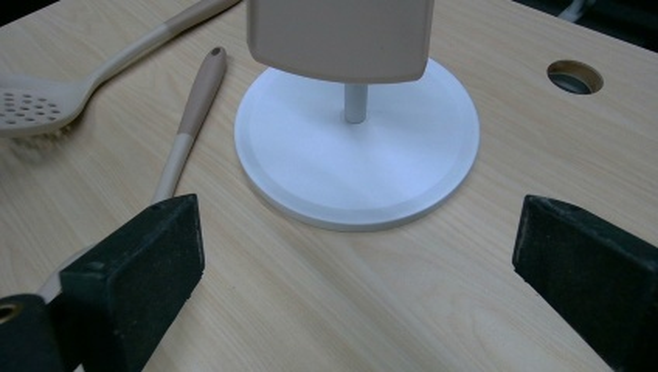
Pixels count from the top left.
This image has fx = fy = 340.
| the spot at pixel x=200, y=30 camera distance | 388 mm. |
| the spot at pixel x=230, y=155-the spot at pixel x=502, y=337 closer to camera | The spot at pixel x=502, y=337. |
| the spot at pixel x=410, y=152 vs the spot at pixel x=281, y=279 closest | The spot at pixel x=281, y=279. |
